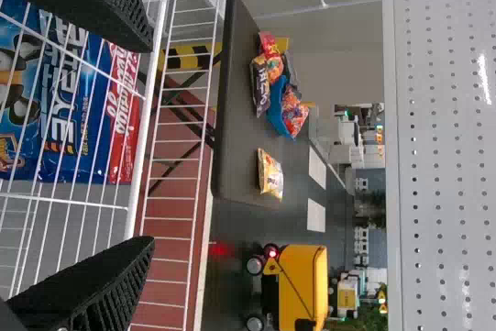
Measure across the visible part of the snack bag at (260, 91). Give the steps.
Actual size ≈ 23.5 cm
Endpoints: (258, 57), (262, 113)
Size in pixels = √((262 − 258)² + (113 − 57)²) = 56 px
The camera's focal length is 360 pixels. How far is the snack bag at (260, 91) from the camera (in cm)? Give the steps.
Depth = focal length × actual size ÷ size in pixels = 360 × 23.5 ÷ 56 = 151.1 cm
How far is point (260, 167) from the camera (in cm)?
150.7
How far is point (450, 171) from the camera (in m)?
0.401
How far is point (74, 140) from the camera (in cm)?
45.1
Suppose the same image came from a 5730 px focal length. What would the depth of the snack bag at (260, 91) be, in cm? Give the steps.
Depth = focal length × actual size ÷ size in pixels = 5730 × 23.5 ÷ 56 = 2404.6 cm
